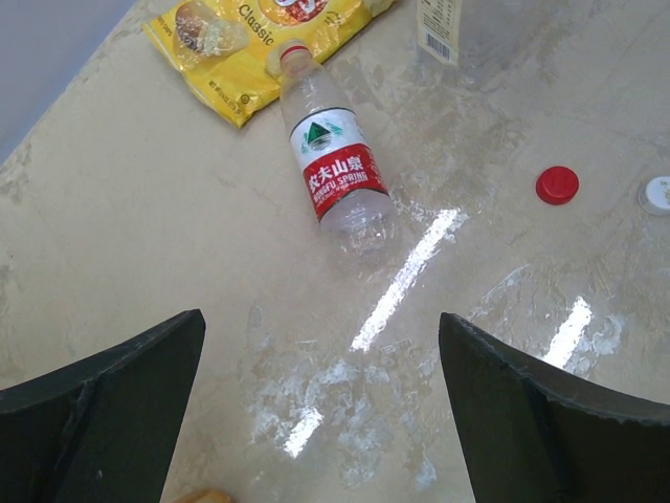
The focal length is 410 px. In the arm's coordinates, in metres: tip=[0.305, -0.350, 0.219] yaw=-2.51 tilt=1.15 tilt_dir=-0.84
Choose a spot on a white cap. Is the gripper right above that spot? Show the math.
White cap: pixel (654, 194)
Spot straight below the gripper: (380, 353)
Error right in the picture ~ 0.226 m
Error up in the picture ~ 0.119 m
Picture right, in the arm's axes = (cos(yaw), sin(yaw)) = (cos(-2.51), sin(-2.51)) = (-0.807, -0.590)
Picture up, in the arm's axes = (-sin(yaw), cos(yaw)) = (0.590, -0.807)
Move = error right * picture right + error up * picture up = 0.226 * (-0.807, -0.590) + 0.119 * (0.590, -0.807) = (-0.112, -0.229) m
New position = tip + move = (0.305, -0.350) + (-0.112, -0.229) = (0.193, -0.579) m
Distance to move = sqrt((-0.112)**2 + (-0.229)**2) = 0.255 m
Lined up (within 0.02 m)? 0.255 >= 0.02, so no
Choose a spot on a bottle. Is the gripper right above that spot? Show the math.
Bottle: pixel (352, 203)
Spot straight below the gripper: (380, 353)
Error right in the picture ~ -0.011 m
Error up in the picture ~ 0.108 m
Picture right, in the arm's axes = (cos(yaw), sin(yaw)) = (cos(-2.51), sin(-2.51)) = (-0.807, -0.590)
Picture up, in the arm's axes = (-sin(yaw), cos(yaw)) = (0.590, -0.807)
Move = error right * picture right + error up * picture up = -0.011 * (-0.807, -0.590) + 0.108 * (0.590, -0.807) = (0.073, -0.081) m
New position = tip + move = (0.305, -0.350) + (0.073, -0.081) = (0.378, -0.431) m
Distance to move = sqrt(0.073**2 + (-0.081)**2) = 0.109 m
Lined up (within 0.02 m)? 0.109 >= 0.02, so no
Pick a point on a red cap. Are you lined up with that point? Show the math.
Red cap: pixel (557, 186)
Spot straight below the gripper: (380, 353)
Error right in the picture ~ 0.154 m
Error up in the picture ~ 0.133 m
Picture right, in the arm's axes = (cos(yaw), sin(yaw)) = (cos(-2.51), sin(-2.51)) = (-0.807, -0.590)
Picture up, in the arm's axes = (-sin(yaw), cos(yaw)) = (0.590, -0.807)
Move = error right * picture right + error up * picture up = 0.154 * (-0.807, -0.590) + 0.133 * (0.590, -0.807) = (-0.046, -0.198) m
New position = tip + move = (0.305, -0.350) + (-0.046, -0.198) = (0.259, -0.548) m
Distance to move = sqrt((-0.046)**2 + (-0.198)**2) = 0.203 m
Lined up (within 0.02 m)? 0.203 >= 0.02, so no
